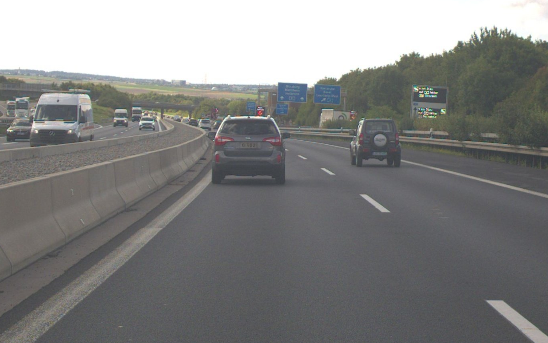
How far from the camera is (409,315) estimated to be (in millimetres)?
10908

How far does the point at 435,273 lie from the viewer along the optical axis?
14111mm

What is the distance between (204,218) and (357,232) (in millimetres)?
3416

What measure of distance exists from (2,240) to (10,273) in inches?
22.2

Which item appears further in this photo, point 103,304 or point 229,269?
point 229,269

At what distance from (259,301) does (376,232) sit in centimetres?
751

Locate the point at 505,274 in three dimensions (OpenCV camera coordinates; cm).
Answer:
(237, 104, 1403)

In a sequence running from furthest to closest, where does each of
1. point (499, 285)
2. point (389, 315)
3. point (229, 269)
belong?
point (229, 269)
point (499, 285)
point (389, 315)

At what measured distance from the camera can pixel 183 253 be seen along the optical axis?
15.9 m

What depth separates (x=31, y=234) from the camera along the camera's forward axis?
49.5 feet

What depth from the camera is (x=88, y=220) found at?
734 inches

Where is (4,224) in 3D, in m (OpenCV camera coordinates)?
(-2.70, 0.53, 13.78)

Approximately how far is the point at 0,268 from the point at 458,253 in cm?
584

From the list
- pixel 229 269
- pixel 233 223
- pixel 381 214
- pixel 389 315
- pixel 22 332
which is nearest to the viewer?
pixel 22 332

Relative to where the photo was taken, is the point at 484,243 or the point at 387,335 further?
the point at 484,243

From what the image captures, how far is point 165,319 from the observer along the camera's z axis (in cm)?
1074

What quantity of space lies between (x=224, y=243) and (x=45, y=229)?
8.93 ft

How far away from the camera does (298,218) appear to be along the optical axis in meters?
21.9

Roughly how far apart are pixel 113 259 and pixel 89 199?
438 cm

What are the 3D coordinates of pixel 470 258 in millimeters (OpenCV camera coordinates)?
(2235, 976, 15576)

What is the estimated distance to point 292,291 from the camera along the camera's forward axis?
12.6m

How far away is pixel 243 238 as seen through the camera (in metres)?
18.2

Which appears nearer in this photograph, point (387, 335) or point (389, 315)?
point (387, 335)
